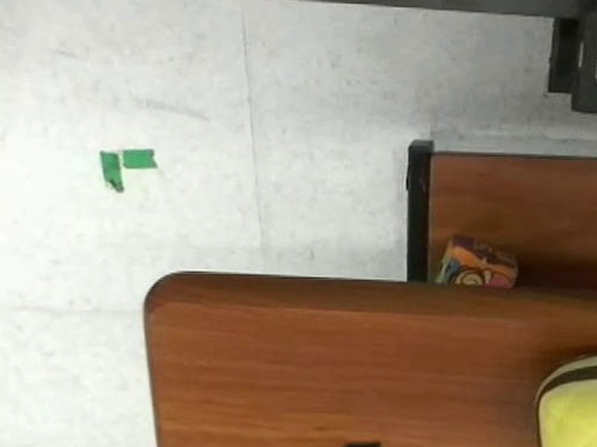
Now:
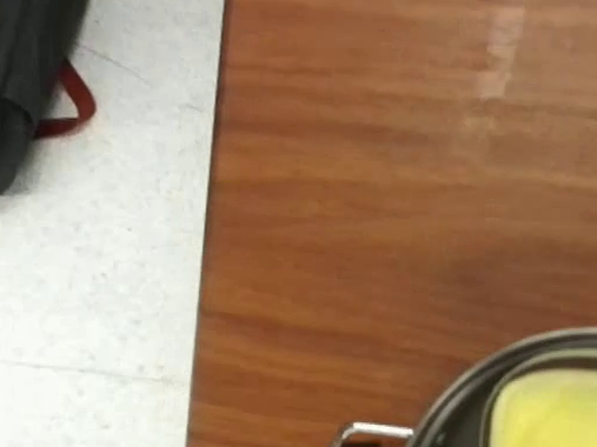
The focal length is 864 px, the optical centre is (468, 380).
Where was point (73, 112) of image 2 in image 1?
out of view
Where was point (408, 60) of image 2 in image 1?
out of view
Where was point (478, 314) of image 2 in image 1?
out of view
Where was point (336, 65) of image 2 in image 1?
out of view
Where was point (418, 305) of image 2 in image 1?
out of view
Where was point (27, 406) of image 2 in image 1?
out of view
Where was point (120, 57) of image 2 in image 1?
out of view
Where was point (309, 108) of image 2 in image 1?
out of view
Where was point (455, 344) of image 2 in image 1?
out of view
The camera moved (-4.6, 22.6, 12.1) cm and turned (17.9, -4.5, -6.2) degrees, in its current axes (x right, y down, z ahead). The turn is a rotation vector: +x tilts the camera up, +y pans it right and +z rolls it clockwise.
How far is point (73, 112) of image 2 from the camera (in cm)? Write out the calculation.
Match in image 1: out of view, so can't triangulate
Depth by eye ~ 103.1 cm
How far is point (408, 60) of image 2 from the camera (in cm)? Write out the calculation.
Match in image 1: out of view, so can't triangulate
Depth by eye ~ 23.4 cm
